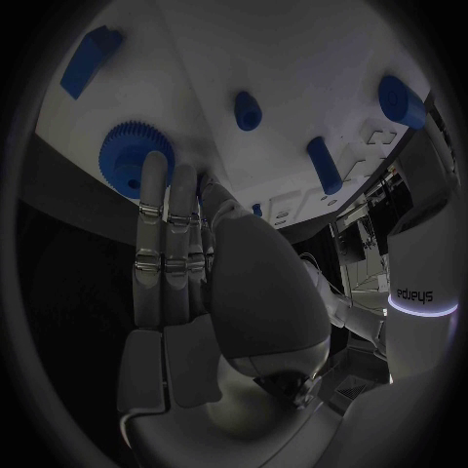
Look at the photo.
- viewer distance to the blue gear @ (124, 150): 62 mm.
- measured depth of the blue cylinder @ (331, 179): 76 mm.
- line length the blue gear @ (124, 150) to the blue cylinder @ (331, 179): 144 mm.
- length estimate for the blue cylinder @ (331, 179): 38 mm.
